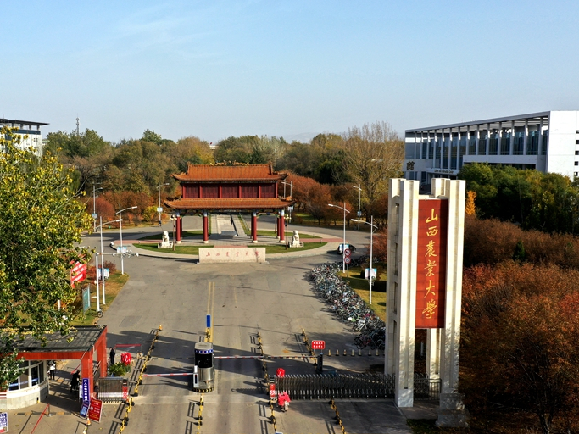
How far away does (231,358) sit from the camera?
2900 cm

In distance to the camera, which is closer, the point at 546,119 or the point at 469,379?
the point at 469,379

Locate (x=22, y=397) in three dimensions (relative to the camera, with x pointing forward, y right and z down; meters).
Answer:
(22.47, -11.07, 7.49)

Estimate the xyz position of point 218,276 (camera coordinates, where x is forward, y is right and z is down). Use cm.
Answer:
(4881, -622, 521)

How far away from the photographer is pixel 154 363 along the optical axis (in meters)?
28.0

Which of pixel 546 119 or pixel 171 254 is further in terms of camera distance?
pixel 546 119

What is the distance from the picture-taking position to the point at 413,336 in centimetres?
2376

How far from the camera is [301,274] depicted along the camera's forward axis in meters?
50.4

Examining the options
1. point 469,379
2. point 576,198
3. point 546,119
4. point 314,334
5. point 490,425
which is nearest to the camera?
point 490,425

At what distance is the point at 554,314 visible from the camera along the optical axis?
1969 centimetres

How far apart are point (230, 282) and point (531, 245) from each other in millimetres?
22599

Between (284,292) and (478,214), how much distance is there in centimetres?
2946

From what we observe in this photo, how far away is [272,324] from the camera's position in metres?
35.2

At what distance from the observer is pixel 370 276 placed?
39638mm

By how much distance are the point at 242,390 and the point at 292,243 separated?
39033 mm

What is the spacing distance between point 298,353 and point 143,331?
958 centimetres

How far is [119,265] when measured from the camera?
51.8 meters

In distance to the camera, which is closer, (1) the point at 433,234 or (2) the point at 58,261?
(2) the point at 58,261

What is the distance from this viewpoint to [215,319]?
1413 inches

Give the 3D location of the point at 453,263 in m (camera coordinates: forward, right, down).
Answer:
(23.83, 6.65, 1.89)

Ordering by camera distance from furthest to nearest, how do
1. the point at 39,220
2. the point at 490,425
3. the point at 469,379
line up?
the point at 469,379 > the point at 490,425 > the point at 39,220

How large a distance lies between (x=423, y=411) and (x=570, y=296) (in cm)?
721

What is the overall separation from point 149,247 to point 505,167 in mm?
42078
